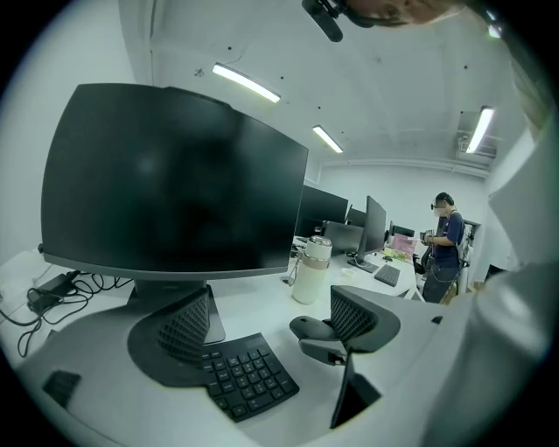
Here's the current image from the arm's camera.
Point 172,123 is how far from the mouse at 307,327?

41.9 centimetres

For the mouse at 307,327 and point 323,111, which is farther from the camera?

point 323,111

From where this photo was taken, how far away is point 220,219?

21.6 centimetres

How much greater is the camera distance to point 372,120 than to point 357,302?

217.4 centimetres

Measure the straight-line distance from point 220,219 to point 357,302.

21.9 centimetres

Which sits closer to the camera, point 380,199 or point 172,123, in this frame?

point 172,123

